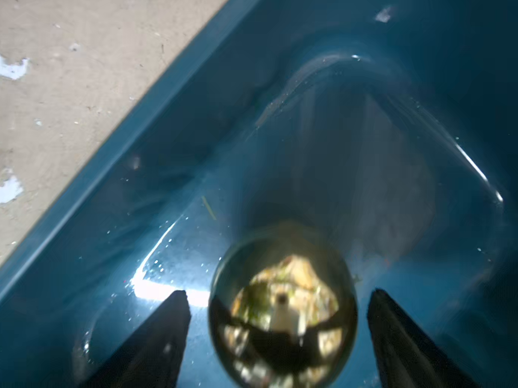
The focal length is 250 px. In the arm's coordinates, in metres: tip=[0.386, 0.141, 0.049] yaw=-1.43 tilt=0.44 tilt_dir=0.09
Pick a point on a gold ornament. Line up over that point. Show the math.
Gold ornament: at (283, 307)
Spot straight below the gripper: (279, 306)
Error right in the image: about 0.001 m
Error up in the image: about 0.006 m
Image right, in the arm's axes = (cos(yaw), sin(yaw)) = (cos(-1.43), sin(-1.43)) = (0.140, -0.990)
Image up, in the arm's axes = (-sin(yaw), cos(yaw)) = (0.990, 0.140)
Move = error right * image right + error up * image up = 0.001 * (0.140, -0.990) + 0.006 * (0.990, 0.140) = (0.006, 0.000) m
New position = tip + move = (0.386, 0.141) + (0.006, 0.000) = (0.392, 0.141) m
Distance to move = sqrt(0.006^2 + 0.000^2) = 0.006 m
Lined up to begin with (within 0.02 m)? 0.006 < 0.02, so yes
